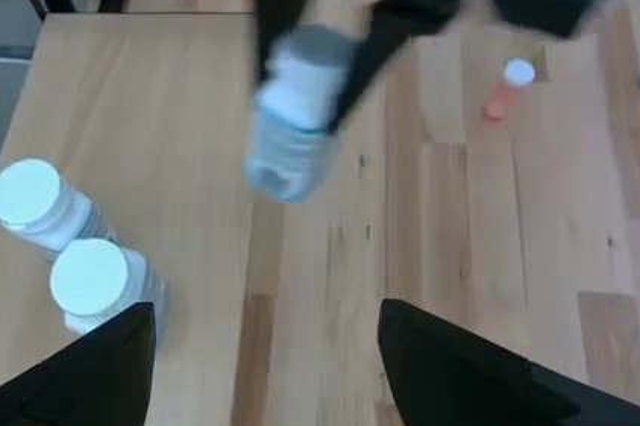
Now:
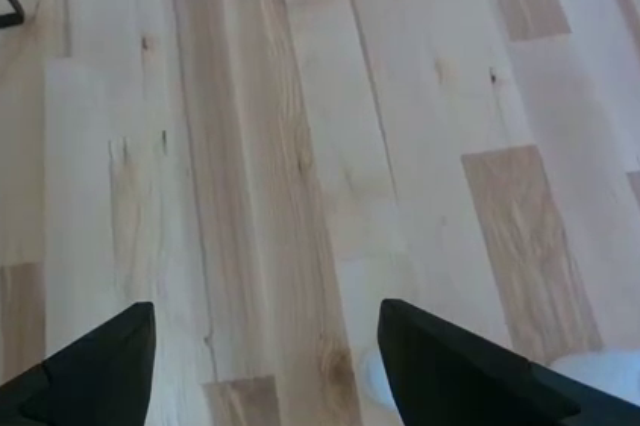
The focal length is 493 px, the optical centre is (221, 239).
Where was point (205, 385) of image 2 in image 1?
[376, 405]
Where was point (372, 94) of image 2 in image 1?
[519, 234]
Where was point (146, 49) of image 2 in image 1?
[362, 165]
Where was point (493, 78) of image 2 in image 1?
[610, 241]
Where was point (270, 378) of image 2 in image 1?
hidden
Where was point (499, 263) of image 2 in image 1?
[594, 372]
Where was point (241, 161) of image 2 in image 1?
[420, 260]
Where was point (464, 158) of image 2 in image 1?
[580, 294]
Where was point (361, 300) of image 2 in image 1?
hidden
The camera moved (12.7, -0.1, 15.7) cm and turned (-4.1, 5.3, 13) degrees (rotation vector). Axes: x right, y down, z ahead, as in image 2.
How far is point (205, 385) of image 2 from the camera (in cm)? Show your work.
In image 1: (376, 405)
Lens distortion: small
With the camera's turn undone = (376, 405) rotated by (4.1, -5.3, -13) degrees = (353, 331)
Parallax in x = 353 - 205 = 148 px
Pixels from centre = 353 - 221 = 132 px
Depth = (focal length * move right - pixels from centre * move ahead) / parallax = (493 * 12.7 - 132 * 15.7) / 148 = (6261.1 - 2072.4) / 148 = 4188.7 / 148 = 28.3 cm
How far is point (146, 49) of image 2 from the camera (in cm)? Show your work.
In image 1: (362, 165)
Lens distortion: small
With the camera's turn undone = (362, 165) rotated by (4.1, -5.3, -13) degrees = (292, 106)
Parallax in x = 292 - 146 = 146 px
Pixels from centre = 292 - 221 = 71 px
Depth = (focal length * move right - pixels from centre * move ahead) / parallax = (493 * 12.7 - 71 * 15.7) / 146 = (6261.1 - 1114.7) / 146 = 5146.4 / 146 = 35.2 cm
